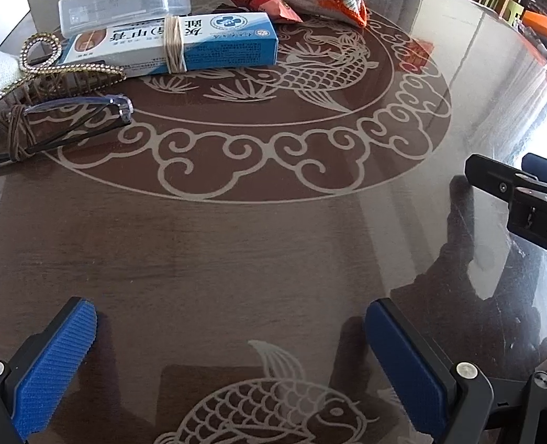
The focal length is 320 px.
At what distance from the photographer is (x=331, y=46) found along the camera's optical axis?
244mm

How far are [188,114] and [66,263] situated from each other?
0.355 ft

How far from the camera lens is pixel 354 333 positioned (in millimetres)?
127

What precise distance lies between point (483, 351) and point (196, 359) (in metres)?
0.14

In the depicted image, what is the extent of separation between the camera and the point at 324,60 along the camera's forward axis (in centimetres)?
22.9

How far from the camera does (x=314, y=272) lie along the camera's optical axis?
0.454ft

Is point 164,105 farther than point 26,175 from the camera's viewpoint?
Yes

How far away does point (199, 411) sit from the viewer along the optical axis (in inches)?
4.05

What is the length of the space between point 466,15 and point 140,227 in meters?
0.64

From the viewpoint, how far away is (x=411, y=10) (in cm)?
35.3

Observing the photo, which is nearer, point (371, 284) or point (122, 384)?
point (122, 384)

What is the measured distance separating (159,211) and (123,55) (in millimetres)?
113

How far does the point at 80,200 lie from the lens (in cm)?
13.9

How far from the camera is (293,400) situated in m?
0.11

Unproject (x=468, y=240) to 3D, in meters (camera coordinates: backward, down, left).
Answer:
(-0.161, 0.011, -0.113)

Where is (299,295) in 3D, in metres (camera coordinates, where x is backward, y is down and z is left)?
(-0.132, 0.031, -0.011)

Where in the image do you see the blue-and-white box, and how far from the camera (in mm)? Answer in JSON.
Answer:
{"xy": [172, 47], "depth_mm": 174}

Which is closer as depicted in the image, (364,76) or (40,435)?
(40,435)
